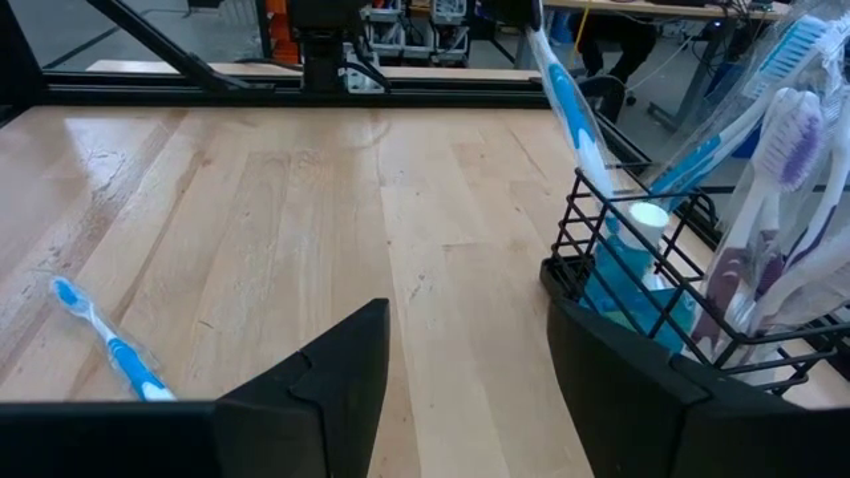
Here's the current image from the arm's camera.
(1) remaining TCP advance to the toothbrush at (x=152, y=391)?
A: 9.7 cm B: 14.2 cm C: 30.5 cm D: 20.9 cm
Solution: A: 9.7 cm
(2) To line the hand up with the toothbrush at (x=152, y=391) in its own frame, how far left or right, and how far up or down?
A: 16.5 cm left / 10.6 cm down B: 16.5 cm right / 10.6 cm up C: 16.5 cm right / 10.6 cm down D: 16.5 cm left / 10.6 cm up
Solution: A: 16.5 cm left / 10.6 cm down
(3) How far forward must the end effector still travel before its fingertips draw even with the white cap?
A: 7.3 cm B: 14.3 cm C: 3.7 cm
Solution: B: 14.3 cm
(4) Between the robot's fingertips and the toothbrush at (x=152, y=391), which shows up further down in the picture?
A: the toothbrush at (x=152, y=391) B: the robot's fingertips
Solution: A: the toothbrush at (x=152, y=391)
